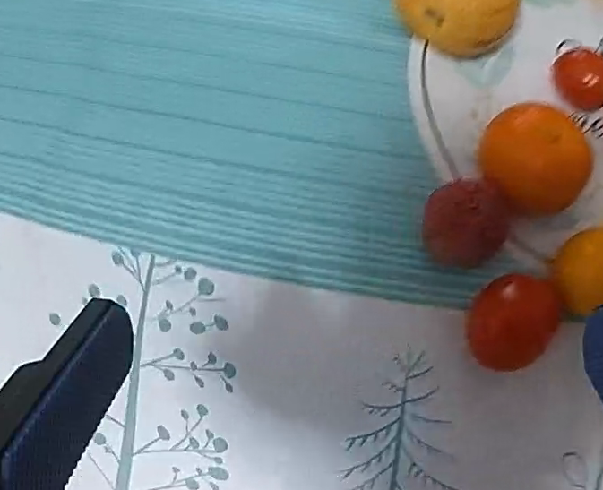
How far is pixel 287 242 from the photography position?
0.215 metres

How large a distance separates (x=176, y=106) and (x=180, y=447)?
0.141 metres

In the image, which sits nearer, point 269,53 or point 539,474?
point 539,474

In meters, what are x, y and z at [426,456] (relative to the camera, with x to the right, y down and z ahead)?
(0.045, 0.081, 0.194)

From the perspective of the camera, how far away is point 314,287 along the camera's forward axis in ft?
0.691

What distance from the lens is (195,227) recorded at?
21.7 cm

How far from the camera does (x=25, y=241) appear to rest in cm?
21.6

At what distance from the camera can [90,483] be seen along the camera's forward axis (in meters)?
0.191

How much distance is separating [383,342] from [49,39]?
0.210 meters

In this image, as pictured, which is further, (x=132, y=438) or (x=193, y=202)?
(x=193, y=202)

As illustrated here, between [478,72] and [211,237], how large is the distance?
0.139 meters

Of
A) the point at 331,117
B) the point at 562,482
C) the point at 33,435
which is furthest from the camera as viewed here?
the point at 331,117

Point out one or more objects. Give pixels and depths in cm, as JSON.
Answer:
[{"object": "tomato", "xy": [512, 322], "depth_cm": 18.0}]

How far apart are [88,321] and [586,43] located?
0.840 ft

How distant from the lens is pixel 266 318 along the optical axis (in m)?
0.208

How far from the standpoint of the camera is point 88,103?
0.759ft

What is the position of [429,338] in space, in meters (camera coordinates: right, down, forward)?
(0.048, 0.036, 0.205)

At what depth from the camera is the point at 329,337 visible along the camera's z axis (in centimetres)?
20.6
